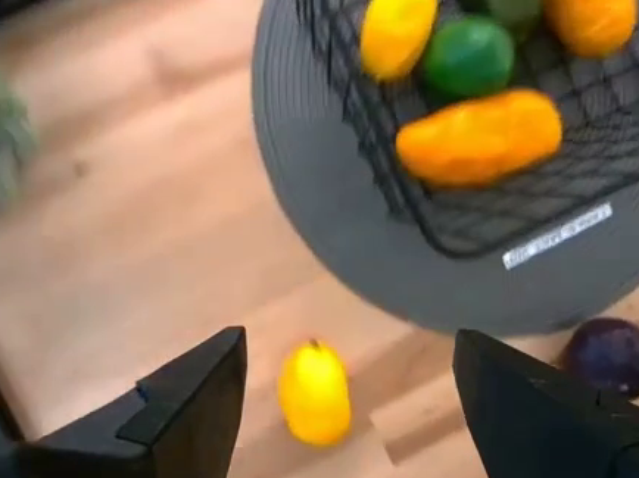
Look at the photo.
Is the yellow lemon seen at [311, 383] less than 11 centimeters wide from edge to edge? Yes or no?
yes
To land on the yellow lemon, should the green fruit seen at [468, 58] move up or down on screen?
down
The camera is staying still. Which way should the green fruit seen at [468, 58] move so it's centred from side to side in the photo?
left
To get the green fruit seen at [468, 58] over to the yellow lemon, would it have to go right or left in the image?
left
